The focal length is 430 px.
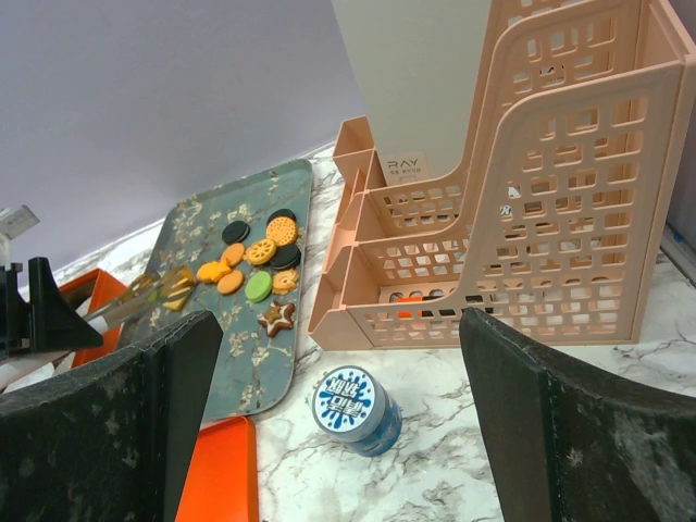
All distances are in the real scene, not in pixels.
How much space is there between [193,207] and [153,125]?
0.16 meters

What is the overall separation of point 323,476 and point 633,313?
31.3 cm

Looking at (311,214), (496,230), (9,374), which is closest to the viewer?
(496,230)

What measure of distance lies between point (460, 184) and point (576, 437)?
1.397 ft

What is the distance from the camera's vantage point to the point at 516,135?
229 millimetres

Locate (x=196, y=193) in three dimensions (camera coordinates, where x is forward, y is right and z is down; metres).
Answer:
(0.811, -0.296, -0.136)

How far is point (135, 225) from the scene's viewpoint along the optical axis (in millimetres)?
845

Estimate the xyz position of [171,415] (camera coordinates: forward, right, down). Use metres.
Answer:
(0.112, -0.048, 0.040)

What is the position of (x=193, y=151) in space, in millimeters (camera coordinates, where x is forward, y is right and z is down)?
(749, -279, -199)

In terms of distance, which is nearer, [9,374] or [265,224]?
[9,374]

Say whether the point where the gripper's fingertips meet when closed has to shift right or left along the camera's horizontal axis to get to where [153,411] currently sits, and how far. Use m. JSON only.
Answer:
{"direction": "left", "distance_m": 0.042}

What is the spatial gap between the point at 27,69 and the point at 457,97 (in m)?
0.62

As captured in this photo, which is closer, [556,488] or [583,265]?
[556,488]

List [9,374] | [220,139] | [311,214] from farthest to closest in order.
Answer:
[220,139] → [311,214] → [9,374]

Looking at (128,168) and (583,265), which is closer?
(583,265)

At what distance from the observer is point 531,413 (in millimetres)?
89

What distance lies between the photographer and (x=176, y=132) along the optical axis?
0.72 meters

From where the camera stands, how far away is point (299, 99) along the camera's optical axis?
2.324 feet

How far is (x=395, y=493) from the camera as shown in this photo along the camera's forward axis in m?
0.38

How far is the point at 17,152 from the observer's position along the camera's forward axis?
2.299 feet

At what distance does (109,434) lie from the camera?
0.09 m

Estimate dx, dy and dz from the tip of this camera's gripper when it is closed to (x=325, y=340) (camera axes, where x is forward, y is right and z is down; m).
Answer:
(0.329, -0.023, 0.066)

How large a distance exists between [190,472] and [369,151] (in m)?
0.44

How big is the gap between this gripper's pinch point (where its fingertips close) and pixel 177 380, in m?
0.06

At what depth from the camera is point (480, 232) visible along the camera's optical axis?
0.29m

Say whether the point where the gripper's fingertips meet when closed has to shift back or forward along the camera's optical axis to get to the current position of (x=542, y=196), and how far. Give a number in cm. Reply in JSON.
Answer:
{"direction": "forward", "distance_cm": 11.0}

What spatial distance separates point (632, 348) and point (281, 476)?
1.162 feet
